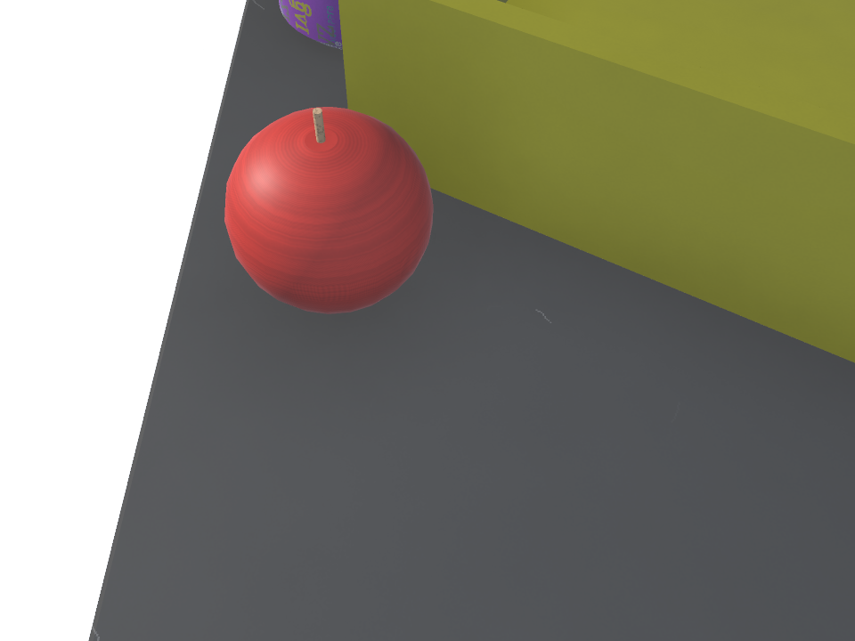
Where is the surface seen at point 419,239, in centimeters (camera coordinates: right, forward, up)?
(-0.2, 22.3, 2.3)

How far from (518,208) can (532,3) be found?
128 millimetres

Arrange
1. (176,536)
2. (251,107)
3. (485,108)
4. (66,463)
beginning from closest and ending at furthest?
1. (176,536)
2. (485,108)
3. (251,107)
4. (66,463)

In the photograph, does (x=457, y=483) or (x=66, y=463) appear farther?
(x=66, y=463)

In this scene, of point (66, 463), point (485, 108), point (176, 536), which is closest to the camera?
point (176, 536)

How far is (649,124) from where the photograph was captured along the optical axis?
0.700 feet

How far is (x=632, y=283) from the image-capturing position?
0.26 m

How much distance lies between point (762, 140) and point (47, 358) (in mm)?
1116

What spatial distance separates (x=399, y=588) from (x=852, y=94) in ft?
0.87

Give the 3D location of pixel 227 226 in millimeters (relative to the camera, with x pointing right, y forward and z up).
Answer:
(-58, 224, 27)

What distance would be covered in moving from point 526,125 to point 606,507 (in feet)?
0.38

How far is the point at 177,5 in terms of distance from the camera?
5.233 ft

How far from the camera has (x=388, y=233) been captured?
0.695ft

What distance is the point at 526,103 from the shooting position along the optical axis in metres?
0.23

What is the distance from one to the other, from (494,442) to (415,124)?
0.11m

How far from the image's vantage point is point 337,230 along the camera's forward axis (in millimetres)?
206

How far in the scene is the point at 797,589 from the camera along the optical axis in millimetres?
201

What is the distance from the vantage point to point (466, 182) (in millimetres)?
269

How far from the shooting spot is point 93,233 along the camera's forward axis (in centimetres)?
124.4

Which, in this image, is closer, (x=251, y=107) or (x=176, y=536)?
(x=176, y=536)

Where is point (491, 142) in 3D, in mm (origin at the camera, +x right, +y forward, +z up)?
(21, 249, 58)

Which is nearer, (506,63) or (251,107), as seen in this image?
(506,63)

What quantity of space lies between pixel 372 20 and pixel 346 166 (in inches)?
2.29
